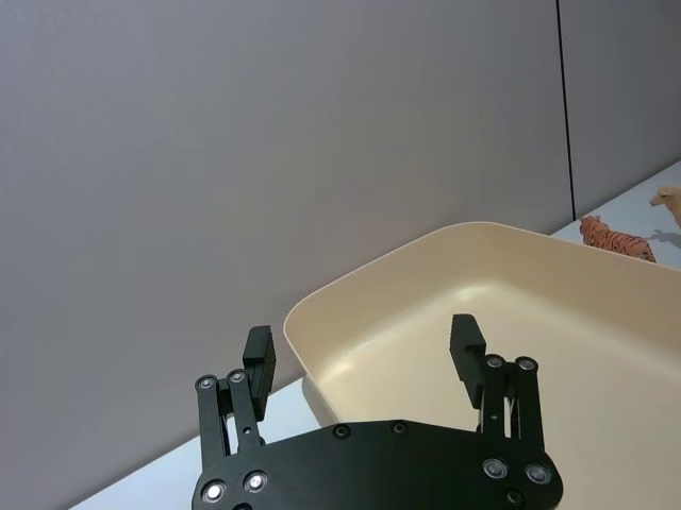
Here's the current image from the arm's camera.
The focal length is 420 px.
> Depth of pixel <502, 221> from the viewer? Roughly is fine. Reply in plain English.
Pixel <502, 221> appears at a camera distance of 51 centimeters.
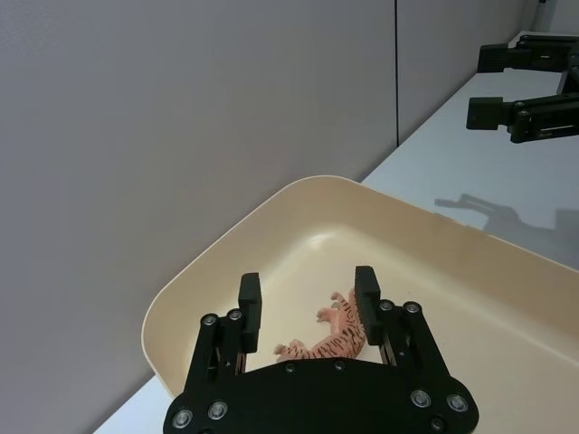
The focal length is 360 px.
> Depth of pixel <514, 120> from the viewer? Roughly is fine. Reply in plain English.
Pixel <514, 120> appears at a camera distance of 23 centimeters.
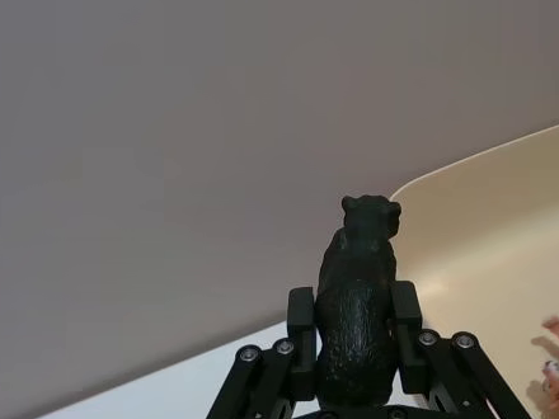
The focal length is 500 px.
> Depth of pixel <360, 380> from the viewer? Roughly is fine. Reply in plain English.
Pixel <360, 380> appears at a camera distance of 15 centimeters.
